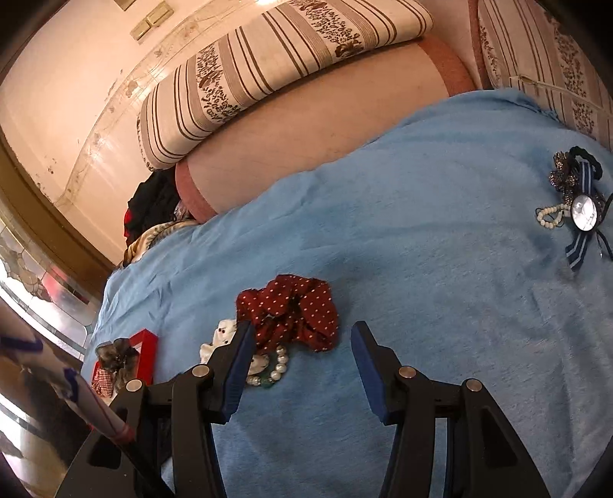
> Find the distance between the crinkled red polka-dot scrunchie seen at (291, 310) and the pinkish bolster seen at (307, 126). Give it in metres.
About 0.388 m apart.
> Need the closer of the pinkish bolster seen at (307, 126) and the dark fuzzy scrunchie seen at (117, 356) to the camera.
It looks like the dark fuzzy scrunchie is nearer.
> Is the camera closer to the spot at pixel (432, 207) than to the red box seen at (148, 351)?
Yes.
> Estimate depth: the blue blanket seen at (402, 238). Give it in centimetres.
The camera is 22.4 cm from the blue blanket seen at (402, 238).
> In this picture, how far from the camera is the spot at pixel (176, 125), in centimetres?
The spot at pixel (176, 125) sits about 39.4 cm away.
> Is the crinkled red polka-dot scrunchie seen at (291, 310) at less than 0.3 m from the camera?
Yes.
